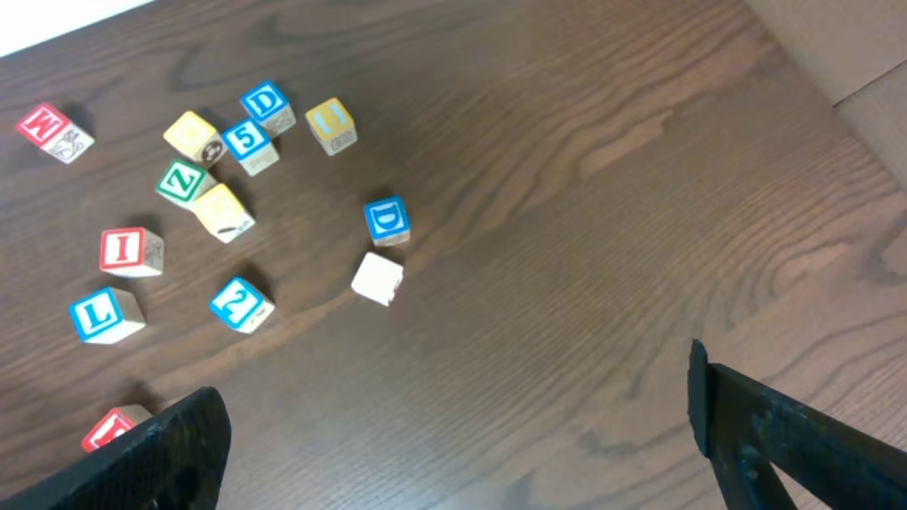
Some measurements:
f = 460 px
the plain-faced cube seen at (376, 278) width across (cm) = 3.3
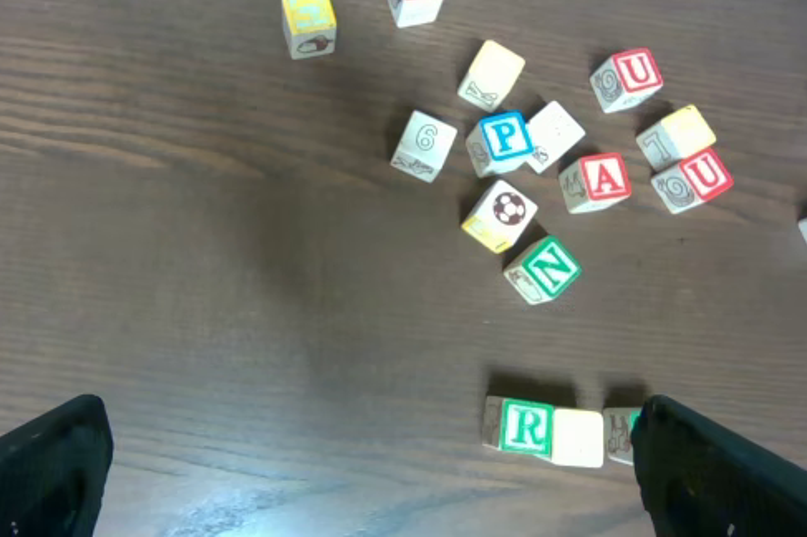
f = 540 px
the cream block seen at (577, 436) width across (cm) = 2.9
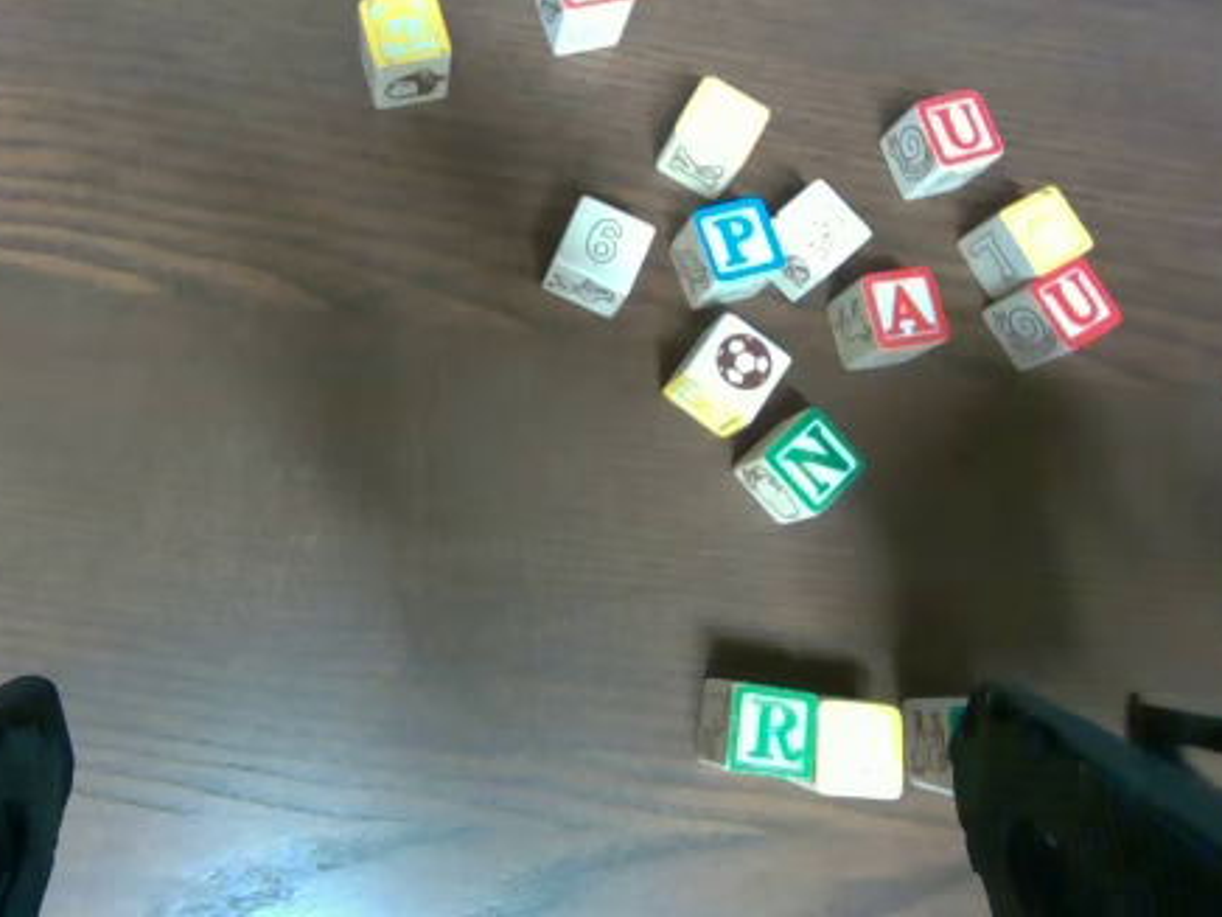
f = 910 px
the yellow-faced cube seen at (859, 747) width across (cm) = 2.9
